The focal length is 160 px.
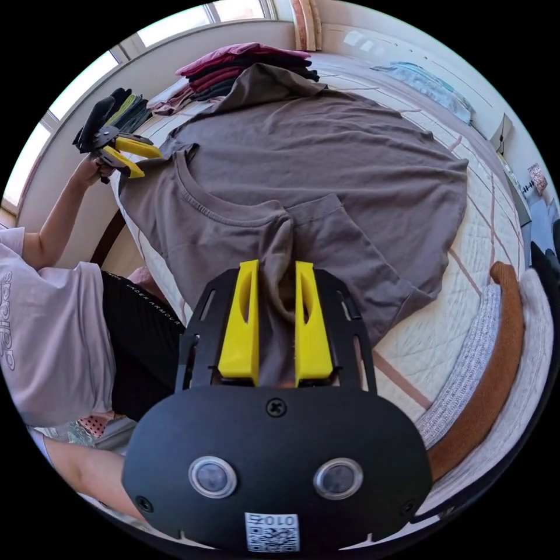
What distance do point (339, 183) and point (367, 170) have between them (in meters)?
0.06

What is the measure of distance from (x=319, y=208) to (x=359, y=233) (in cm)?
5.1

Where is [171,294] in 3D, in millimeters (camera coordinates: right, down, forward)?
(-147, 13, 191)

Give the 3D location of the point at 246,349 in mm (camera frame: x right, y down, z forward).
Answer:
(-15, 28, 67)

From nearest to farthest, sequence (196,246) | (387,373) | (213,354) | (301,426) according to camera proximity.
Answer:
(301,426), (213,354), (387,373), (196,246)

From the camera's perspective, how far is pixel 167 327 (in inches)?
10.36

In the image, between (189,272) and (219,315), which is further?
(189,272)

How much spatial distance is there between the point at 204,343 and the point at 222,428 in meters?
0.04

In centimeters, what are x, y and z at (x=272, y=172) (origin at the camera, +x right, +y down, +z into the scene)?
(-1.0, -14.6, 18.3)

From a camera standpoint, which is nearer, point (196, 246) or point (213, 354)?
point (213, 354)

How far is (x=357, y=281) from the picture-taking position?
14.7 centimetres

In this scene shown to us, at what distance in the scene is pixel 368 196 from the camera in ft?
0.56

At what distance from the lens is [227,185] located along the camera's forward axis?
0.19 m

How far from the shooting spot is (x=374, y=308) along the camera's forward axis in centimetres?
14.0

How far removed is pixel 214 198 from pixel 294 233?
0.12 meters

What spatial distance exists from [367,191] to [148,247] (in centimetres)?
33.5

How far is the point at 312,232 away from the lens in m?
0.16

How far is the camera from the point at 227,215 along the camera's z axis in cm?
17.7

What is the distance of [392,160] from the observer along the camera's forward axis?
17.9 cm

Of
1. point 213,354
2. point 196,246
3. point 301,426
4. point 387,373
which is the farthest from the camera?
point 196,246

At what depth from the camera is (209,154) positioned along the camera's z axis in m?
0.20

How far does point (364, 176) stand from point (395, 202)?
5.6 centimetres
